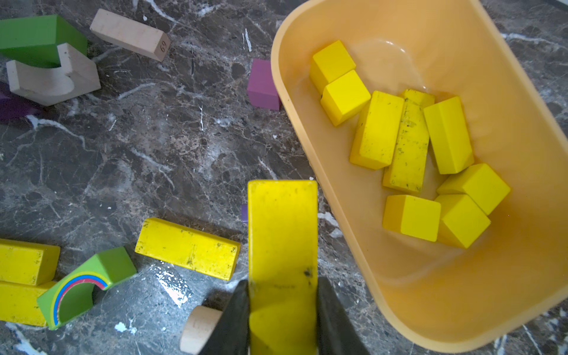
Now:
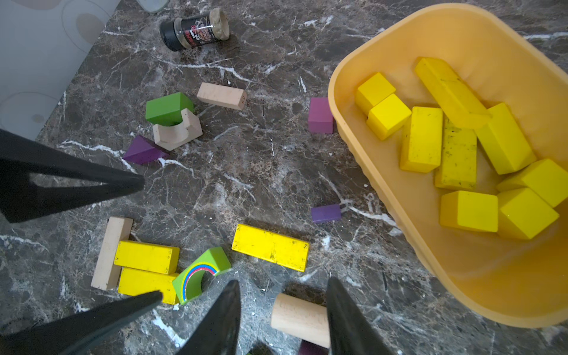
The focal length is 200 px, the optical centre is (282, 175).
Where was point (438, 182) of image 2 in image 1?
[386, 181]
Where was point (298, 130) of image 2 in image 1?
[237, 101]
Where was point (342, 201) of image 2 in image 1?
hidden
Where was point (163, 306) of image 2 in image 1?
[31, 326]
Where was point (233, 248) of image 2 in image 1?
[137, 250]
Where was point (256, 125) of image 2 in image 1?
[180, 85]
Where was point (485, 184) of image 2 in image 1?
[428, 185]
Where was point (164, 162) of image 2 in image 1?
[37, 123]
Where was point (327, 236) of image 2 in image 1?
hidden
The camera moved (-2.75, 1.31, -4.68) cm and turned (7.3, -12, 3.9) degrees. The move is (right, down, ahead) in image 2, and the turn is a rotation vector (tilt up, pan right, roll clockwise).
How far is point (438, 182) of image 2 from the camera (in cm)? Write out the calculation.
In image 1: (386, 181)
Lens distortion: small
Without the rotation = (386, 181) rotated by (-7.3, 12, -3.9) degrees = (449, 200)
Shift in y = 200 - 182 = 18 px
Pixels from centre = 200 - 175 = 25 px
Depth = (focal length × move down - pixels from centre × move ahead) / shift = (200 × 1.31 - 25 × (-4.68)) / 18 = (262 - (-117)) / 18 = 379 / 18 = 21.1 cm
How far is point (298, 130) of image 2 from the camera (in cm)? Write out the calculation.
In image 1: (237, 101)
Lens distortion: small
Without the rotation = (237, 101) rotated by (-7.3, 12, -3.9) degrees = (277, 132)
Shift in x = 277 - 298 = -21 px
Pixels from centre = 277 - 282 = -5 px
Depth = (focal length × move right - pixels from centre × move ahead) / shift = (200 × (-2.75) - (-5) × (-4.68)) / (-21) = (-550 - 23.4) / (-21) = -573.4 / (-21) = 27.3 cm
